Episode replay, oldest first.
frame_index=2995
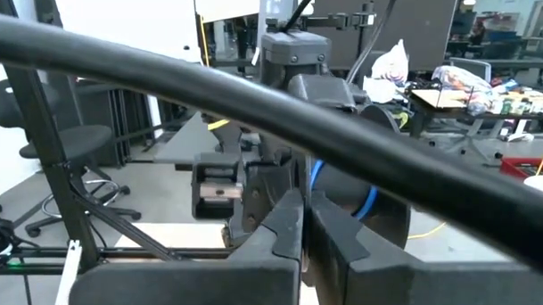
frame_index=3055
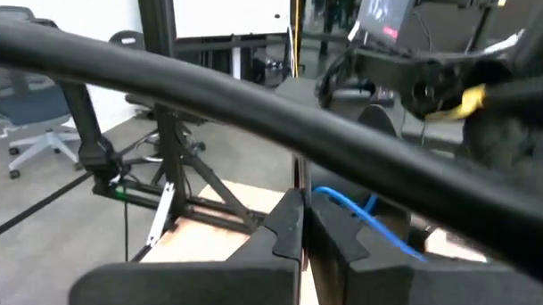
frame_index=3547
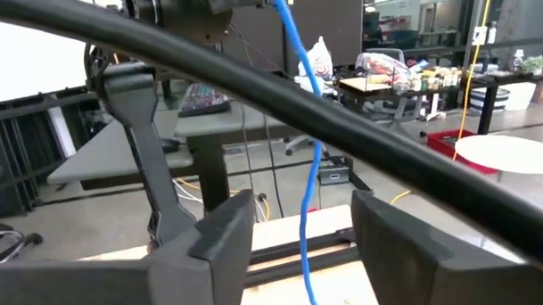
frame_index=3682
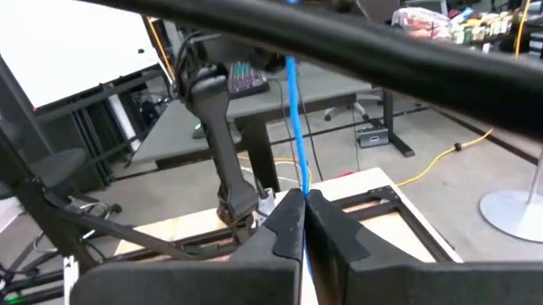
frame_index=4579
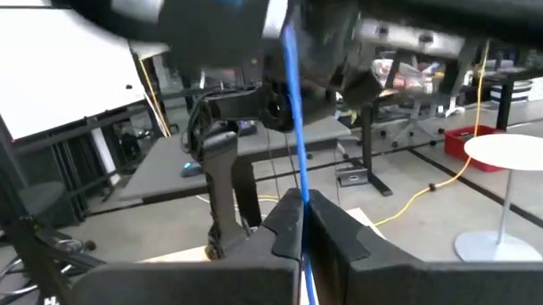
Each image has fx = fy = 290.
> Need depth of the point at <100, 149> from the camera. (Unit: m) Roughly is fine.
2.8 meters
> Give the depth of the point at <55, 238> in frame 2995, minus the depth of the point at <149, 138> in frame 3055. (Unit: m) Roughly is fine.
-0.7 meters
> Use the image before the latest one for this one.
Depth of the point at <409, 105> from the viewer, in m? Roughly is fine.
3.0 meters
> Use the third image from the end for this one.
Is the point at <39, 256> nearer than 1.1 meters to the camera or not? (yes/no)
no
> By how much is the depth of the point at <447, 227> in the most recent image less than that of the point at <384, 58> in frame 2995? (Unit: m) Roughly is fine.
0.9 meters
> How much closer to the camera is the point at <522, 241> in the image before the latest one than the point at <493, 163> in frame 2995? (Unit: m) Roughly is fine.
1.4 meters
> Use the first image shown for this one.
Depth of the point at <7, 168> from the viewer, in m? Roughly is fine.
2.4 meters
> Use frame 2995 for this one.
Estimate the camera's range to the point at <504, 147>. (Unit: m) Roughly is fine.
3.0 meters
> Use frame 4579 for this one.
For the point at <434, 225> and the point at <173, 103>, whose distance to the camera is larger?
the point at <173, 103>
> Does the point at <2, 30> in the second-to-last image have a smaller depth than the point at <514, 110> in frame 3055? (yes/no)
no
